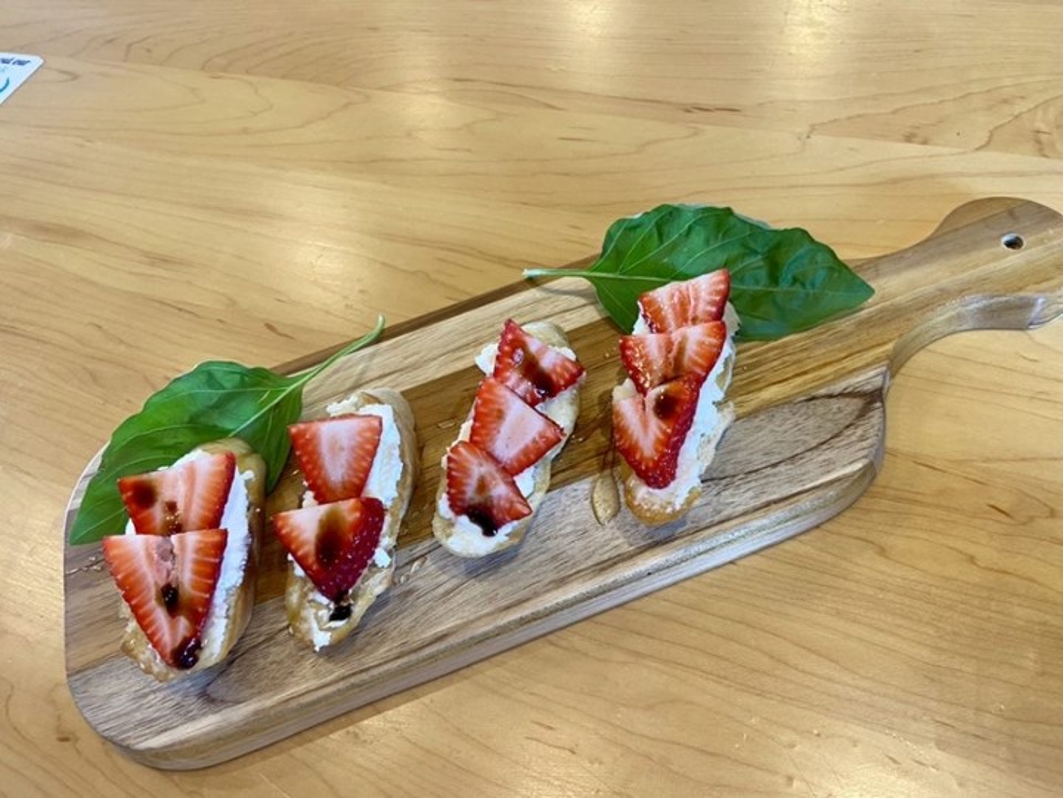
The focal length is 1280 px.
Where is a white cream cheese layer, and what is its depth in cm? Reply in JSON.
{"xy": [374, 488], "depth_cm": 35.6}
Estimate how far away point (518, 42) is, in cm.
49.3
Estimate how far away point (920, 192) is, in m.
0.417
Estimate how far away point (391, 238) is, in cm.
44.6
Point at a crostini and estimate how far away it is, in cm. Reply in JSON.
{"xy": [347, 513], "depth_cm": 34.5}
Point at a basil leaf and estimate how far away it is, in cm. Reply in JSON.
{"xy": [734, 244], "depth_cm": 37.6}
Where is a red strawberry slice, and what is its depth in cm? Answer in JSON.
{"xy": [169, 587], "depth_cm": 34.4}
